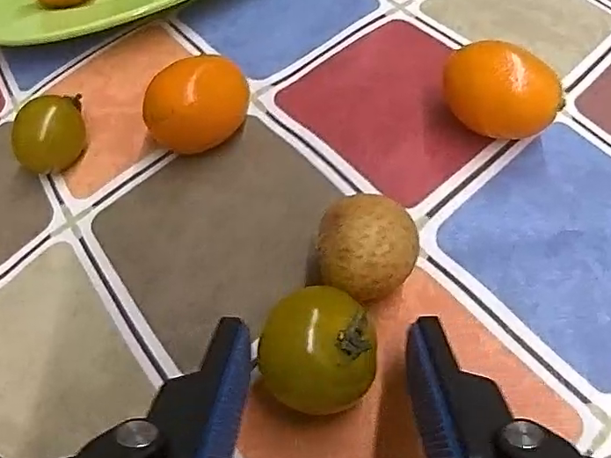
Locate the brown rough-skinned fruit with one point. column 367, row 246
